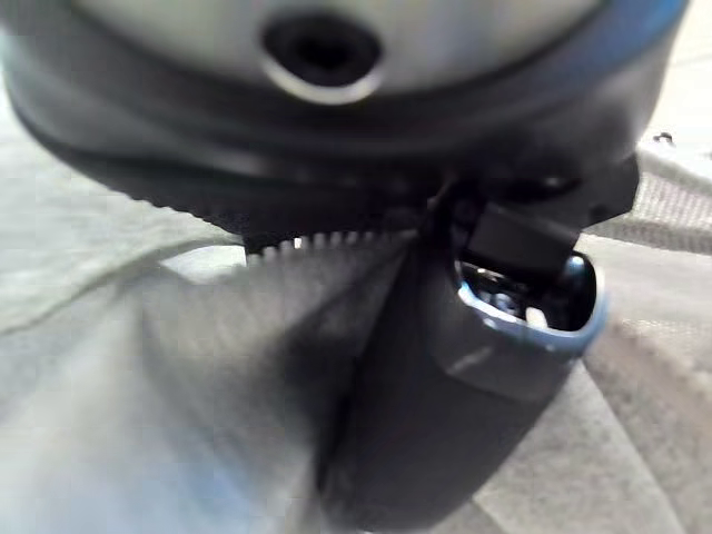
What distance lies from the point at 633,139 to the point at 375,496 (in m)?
0.093

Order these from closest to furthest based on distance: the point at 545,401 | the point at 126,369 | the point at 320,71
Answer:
the point at 320,71
the point at 545,401
the point at 126,369

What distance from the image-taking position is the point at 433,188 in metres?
0.068

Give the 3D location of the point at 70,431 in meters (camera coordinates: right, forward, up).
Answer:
(-0.078, 0.086, -0.039)

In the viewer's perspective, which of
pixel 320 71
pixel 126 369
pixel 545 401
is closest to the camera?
pixel 320 71

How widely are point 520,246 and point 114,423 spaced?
110 millimetres

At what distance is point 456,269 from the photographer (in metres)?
0.065

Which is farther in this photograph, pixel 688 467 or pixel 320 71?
pixel 688 467

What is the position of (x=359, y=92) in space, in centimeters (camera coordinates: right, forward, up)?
(-0.2, 5.0, 2.8)

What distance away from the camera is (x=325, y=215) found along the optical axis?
2.91 inches

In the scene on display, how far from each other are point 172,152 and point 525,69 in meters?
0.057

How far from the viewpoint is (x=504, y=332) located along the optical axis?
6.1 centimetres

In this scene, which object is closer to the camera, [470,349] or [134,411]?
[470,349]

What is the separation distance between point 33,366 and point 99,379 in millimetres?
31

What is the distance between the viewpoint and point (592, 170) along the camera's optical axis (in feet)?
0.218

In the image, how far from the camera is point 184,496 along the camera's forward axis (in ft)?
0.259

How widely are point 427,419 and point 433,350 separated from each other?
0.65 inches

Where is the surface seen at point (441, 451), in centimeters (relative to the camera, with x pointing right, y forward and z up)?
(1.5, 7.4, -3.8)

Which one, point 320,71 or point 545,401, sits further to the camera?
point 545,401

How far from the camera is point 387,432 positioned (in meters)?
0.075

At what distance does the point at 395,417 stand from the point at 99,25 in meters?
0.080

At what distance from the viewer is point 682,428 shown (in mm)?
107

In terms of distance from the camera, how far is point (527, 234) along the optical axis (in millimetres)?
67
